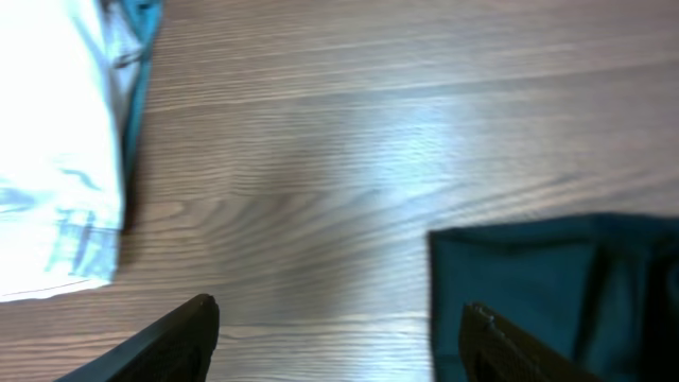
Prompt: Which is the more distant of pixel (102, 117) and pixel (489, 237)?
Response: pixel (489, 237)

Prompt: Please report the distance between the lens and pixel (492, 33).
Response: 320 millimeters

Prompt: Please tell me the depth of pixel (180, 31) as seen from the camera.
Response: 325 millimeters

